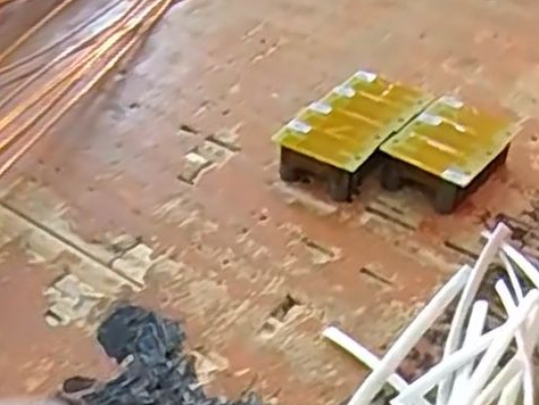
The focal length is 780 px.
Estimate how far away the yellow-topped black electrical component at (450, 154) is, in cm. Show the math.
Edge pixels: (380, 181), (520, 121)
True size ≈ 11.4 cm
Size in pixels = √((520 − 380)² + (181 − 121)²) = 152 px
Distance = focal length × true size / size in pixels = 780 × 11.4 / 152 = 58.5 cm
